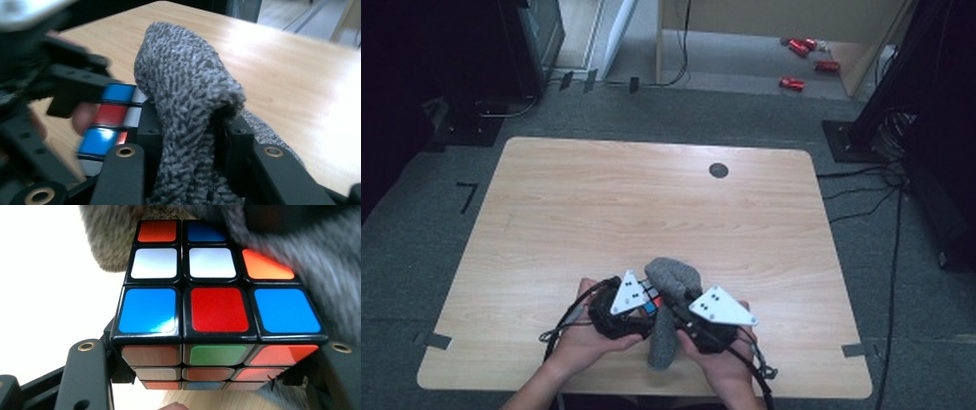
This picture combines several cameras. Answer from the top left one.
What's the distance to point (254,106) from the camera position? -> about 0.299 m
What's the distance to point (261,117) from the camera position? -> about 0.284 m
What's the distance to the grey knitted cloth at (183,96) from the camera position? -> about 0.072 m
